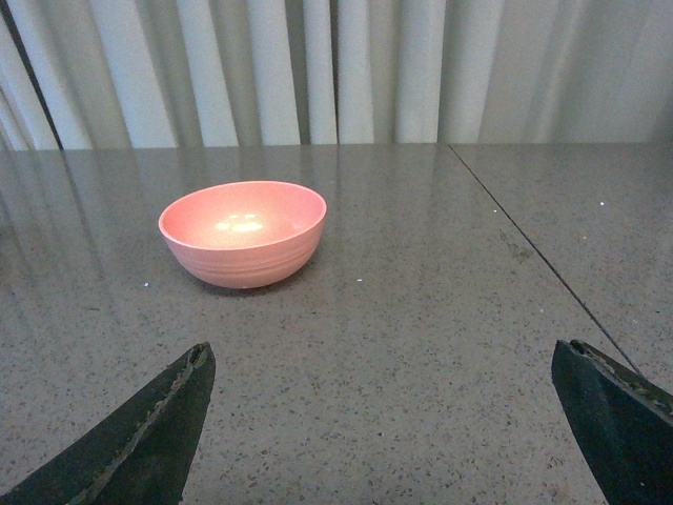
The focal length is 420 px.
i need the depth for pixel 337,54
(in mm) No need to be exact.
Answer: 657
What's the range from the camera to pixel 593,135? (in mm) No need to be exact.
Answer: 736
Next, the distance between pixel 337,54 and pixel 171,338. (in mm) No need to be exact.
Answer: 537
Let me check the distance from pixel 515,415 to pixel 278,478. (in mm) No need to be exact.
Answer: 132
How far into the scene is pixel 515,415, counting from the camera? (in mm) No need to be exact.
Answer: 231
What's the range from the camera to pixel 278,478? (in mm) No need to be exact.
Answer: 201
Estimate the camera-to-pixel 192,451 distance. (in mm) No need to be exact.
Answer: 88
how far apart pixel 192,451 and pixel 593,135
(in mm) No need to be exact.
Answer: 850
